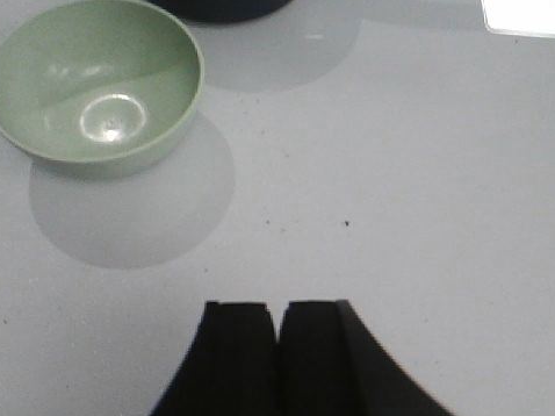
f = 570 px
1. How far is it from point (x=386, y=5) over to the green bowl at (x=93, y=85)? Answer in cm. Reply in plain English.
Close to 24.9 centimetres.
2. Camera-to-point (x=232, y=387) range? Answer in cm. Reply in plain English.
Estimated at 8.8 centimetres.
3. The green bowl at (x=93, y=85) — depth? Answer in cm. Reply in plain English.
It's about 42.6 centimetres away.
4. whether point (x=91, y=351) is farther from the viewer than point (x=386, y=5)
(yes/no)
No.
